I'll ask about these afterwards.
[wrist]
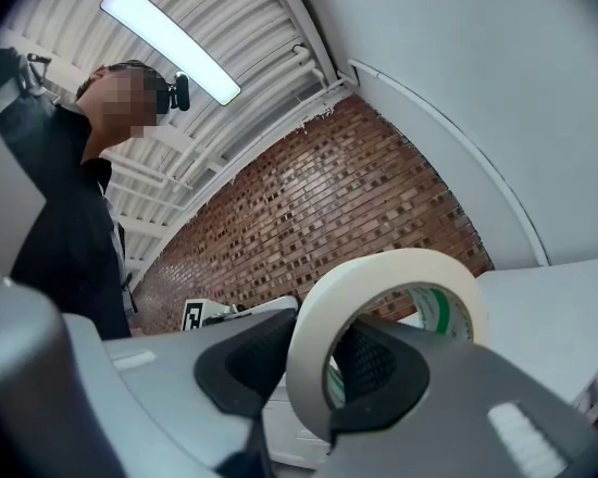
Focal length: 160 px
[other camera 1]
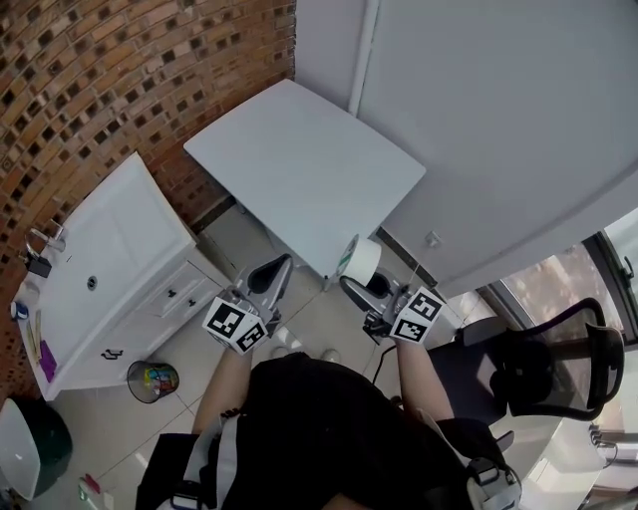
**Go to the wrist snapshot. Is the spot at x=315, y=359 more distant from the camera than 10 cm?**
no

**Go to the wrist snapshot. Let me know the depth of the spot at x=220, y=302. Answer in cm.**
149 cm

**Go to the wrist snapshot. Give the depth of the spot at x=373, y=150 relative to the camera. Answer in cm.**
100 cm

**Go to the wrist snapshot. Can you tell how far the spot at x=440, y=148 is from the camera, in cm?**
61 cm

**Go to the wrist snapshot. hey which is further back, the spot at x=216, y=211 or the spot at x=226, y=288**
the spot at x=216, y=211

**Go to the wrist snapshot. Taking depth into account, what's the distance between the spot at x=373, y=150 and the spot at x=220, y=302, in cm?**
185 cm

